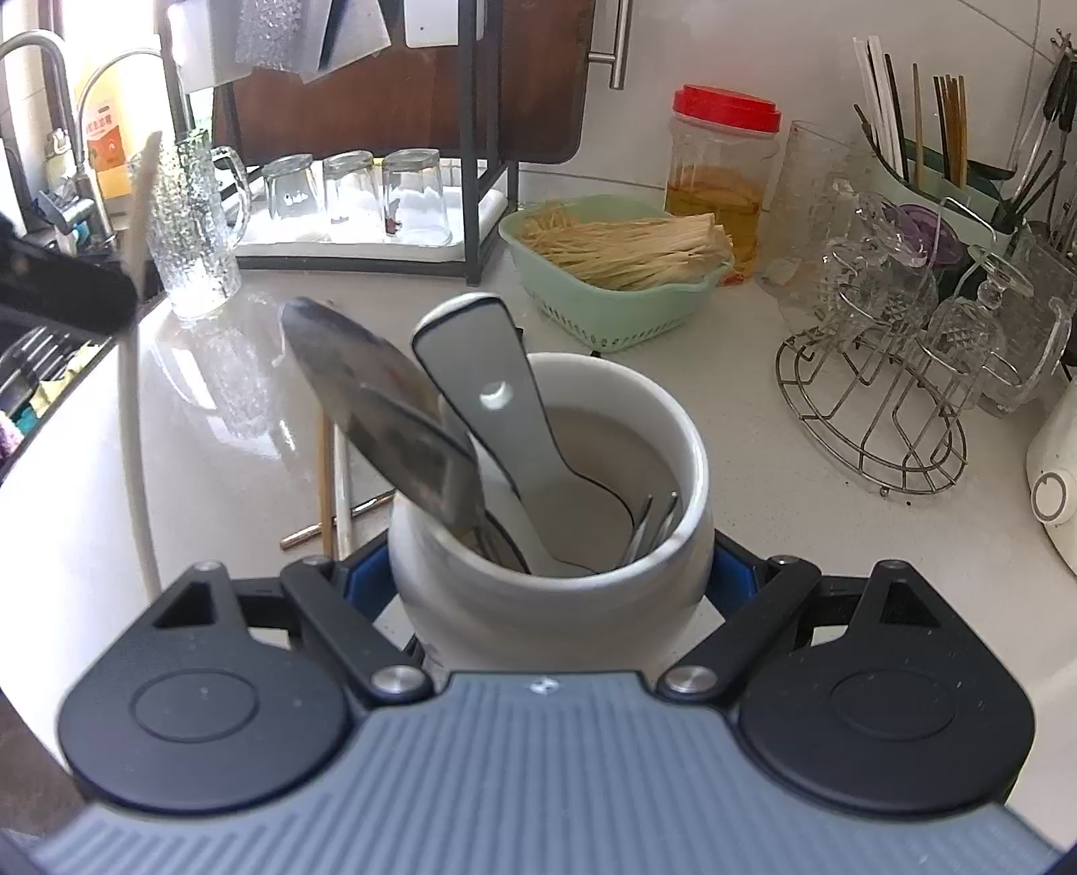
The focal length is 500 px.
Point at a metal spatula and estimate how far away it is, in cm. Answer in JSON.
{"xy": [377, 410], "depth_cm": 7.8}
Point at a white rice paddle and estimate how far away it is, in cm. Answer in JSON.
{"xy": [499, 403], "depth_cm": 10.5}
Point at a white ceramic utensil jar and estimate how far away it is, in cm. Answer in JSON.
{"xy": [552, 593], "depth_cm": 8.1}
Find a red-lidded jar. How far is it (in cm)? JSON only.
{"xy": [724, 181], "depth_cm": 36.5}
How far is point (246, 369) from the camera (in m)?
0.315
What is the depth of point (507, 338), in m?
0.101
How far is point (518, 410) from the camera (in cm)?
10.8
